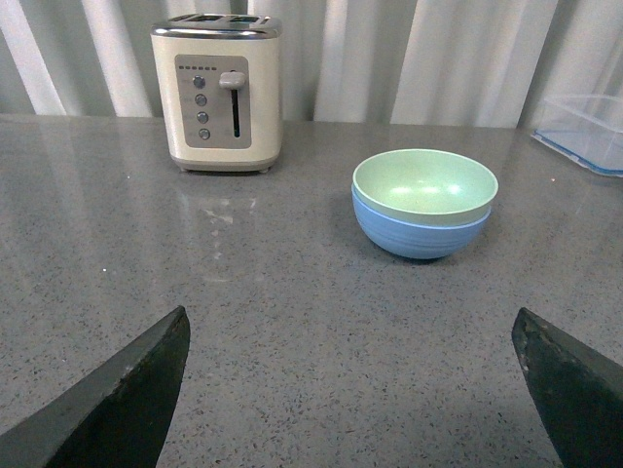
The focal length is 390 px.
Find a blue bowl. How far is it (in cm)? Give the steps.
Pixel: (401, 238)
Edges: (357, 219), (474, 236)
Size in the image = sqrt((474 - 357)^2 + (236 - 219)^2) = 118 px
Actual size: about 11.0 cm
Depth = focal length * actual size / size in the image = 390 * 11.0 / 118 = 36.4 cm
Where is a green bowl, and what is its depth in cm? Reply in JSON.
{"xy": [429, 187], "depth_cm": 44.1}
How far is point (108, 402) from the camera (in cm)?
6.7
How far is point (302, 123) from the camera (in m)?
0.756
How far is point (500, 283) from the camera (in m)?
0.355
